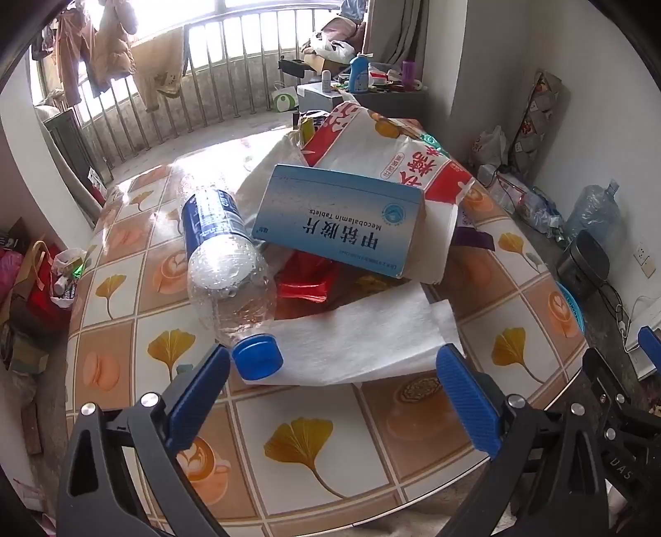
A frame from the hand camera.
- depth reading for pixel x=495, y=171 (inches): 42.9
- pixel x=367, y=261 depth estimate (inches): 7.3
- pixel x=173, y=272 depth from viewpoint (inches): 9.6
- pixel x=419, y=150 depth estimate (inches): 8.4
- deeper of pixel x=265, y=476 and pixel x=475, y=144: pixel x=475, y=144
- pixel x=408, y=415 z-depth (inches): 6.4
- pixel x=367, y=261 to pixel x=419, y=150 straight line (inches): 5.1
